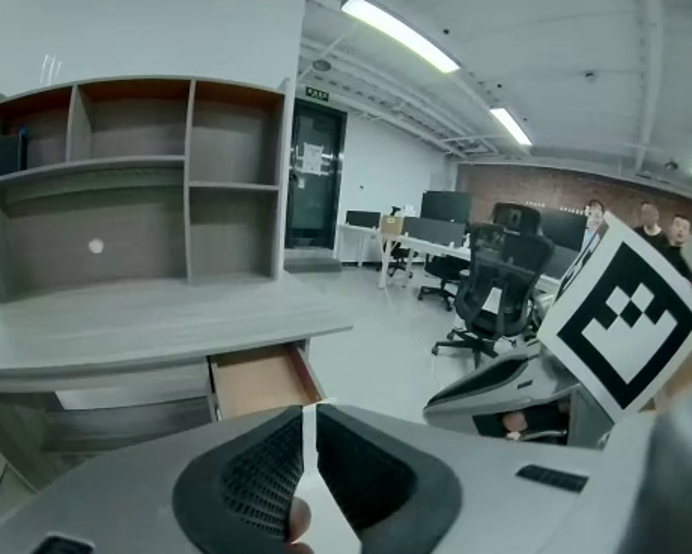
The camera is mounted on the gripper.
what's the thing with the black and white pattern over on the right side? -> a fiducial marker board
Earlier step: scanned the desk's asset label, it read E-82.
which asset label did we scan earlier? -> E-82
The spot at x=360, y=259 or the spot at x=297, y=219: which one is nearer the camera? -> the spot at x=297, y=219
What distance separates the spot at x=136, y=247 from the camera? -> 0.50 meters
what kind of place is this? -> It's an office with desks, monitors and a glossy pale floor.
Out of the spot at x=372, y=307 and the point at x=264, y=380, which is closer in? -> the point at x=264, y=380
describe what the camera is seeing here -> A gripper holds a thin white item in front of a grey wooden desk with shelves and an open drawer, with office desks, a black mesh chair and a few people in the background.
